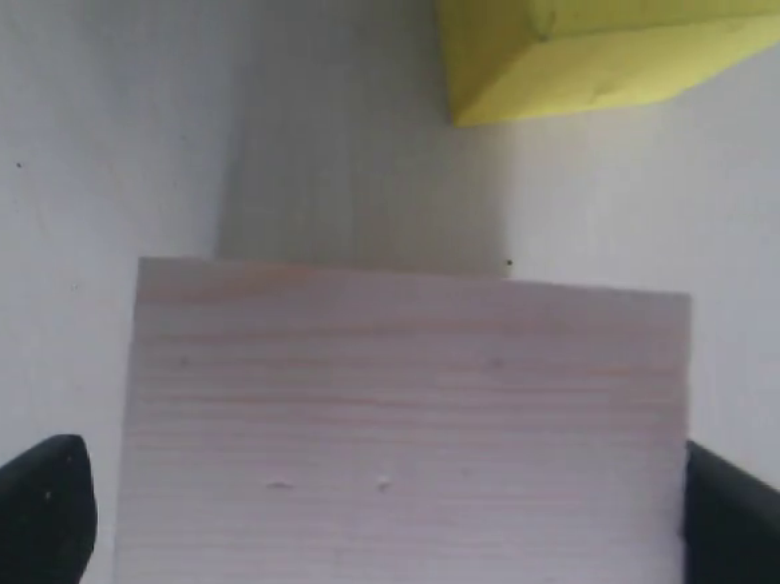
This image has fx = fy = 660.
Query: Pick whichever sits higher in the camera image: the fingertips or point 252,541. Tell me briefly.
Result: In the camera image, the fingertips appear higher than point 252,541.
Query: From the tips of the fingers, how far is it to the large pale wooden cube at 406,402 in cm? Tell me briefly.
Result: About 3.0 cm straight-line.
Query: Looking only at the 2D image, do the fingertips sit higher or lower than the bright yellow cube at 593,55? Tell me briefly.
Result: The fingertips are lower in the 2D image.
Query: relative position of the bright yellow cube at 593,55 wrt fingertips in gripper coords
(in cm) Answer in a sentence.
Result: Travel 4.6 cm right, 7.2 cm up and 3.6 cm forward.
